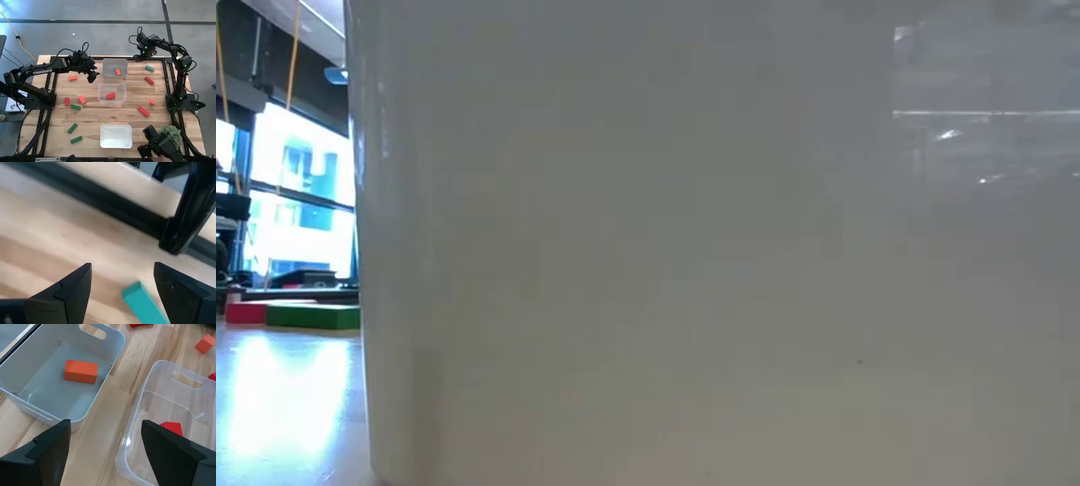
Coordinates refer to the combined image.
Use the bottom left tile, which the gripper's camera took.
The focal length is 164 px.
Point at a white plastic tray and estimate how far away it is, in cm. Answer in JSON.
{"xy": [32, 382], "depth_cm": 31.0}
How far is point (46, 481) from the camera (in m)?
0.063
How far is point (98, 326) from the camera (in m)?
0.305
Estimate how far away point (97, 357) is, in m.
0.361
